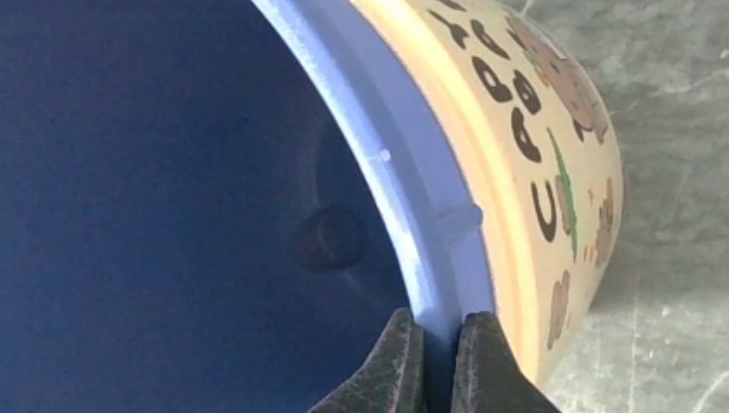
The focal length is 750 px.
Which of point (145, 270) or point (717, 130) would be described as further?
point (717, 130)

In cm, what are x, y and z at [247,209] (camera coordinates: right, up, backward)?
(-4.9, -0.2, -33.7)

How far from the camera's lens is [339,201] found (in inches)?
13.44

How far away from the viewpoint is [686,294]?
42.0 cm

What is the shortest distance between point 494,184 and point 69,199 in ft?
0.668

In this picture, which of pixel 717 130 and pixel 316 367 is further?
pixel 717 130

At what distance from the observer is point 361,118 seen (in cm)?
13.3

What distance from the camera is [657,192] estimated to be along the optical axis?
1.412ft

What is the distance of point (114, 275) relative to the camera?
1.038 ft

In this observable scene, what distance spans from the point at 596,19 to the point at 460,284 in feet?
1.197

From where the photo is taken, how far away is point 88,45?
0.283 metres

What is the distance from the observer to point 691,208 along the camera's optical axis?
16.48 inches

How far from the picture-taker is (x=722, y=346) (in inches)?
16.08

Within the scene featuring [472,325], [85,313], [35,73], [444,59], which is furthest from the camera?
[85,313]

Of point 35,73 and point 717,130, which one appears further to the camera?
point 717,130

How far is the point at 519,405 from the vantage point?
0.090 meters

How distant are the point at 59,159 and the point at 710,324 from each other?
1.132ft

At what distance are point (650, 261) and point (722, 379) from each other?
8.1 centimetres

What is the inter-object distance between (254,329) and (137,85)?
0.109 m

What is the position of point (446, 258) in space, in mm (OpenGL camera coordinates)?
(15, -9, -132)

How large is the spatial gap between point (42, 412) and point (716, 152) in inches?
14.11

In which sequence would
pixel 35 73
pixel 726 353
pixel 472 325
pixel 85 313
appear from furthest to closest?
pixel 726 353
pixel 85 313
pixel 35 73
pixel 472 325

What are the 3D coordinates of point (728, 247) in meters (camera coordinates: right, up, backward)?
(0.210, -0.024, -0.407)
